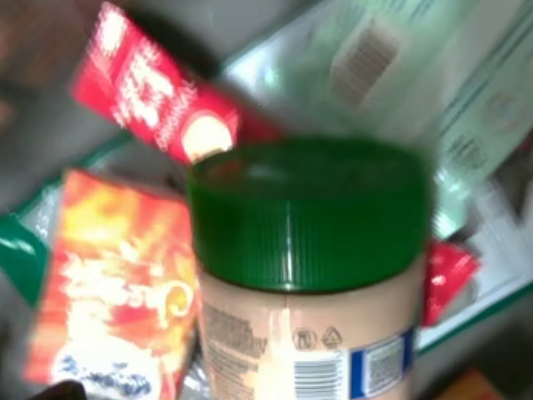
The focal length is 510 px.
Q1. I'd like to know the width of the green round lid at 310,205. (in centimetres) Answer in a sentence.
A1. The span of the green round lid at 310,205 from edge to edge is 6.7 cm.

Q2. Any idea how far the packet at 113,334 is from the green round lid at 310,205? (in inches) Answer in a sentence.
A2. The real-world distance between the packet at 113,334 and the green round lid at 310,205 is approximately 3.4 in.

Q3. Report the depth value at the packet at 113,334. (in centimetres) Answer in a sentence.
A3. The packet at 113,334 sits 16.3 cm from the camera.

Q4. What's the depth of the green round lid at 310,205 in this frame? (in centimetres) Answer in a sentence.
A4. The green round lid at 310,205 is at a depth of 12.2 cm.

